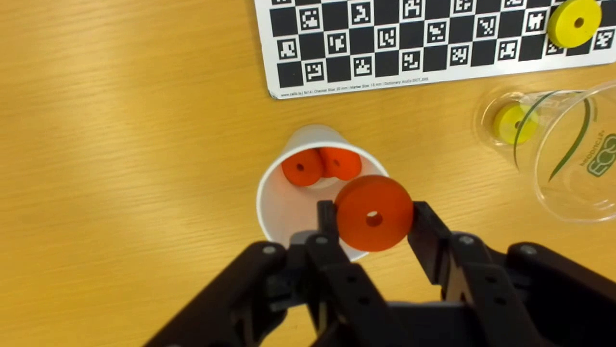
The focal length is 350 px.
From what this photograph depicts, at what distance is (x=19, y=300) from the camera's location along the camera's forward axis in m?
0.37

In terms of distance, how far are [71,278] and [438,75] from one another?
40.8cm

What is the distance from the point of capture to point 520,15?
0.921ft

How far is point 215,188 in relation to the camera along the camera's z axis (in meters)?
0.34

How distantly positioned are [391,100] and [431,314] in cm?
24.4

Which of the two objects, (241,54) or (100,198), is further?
(100,198)

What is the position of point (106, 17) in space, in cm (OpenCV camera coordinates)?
(-16.0, -12.4, 27.7)

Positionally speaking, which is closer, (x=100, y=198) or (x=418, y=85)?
(x=418, y=85)

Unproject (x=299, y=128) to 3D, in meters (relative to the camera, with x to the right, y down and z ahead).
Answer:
(-0.009, -0.042, 0.317)

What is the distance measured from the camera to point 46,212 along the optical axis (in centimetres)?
33.6

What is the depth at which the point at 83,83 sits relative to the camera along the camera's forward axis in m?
0.29

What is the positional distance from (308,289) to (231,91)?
0.22 m

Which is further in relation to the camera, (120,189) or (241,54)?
(120,189)

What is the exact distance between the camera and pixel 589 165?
269 millimetres

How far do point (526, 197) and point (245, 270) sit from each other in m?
0.34

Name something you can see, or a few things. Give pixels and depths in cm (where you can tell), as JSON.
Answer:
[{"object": "orange ring", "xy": [372, 195]}, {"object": "checkered board", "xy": [384, 38], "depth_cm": 28.3}, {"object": "clear cup", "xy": [560, 159]}]

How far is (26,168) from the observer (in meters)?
0.32

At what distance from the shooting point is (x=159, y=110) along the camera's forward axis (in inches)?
12.03
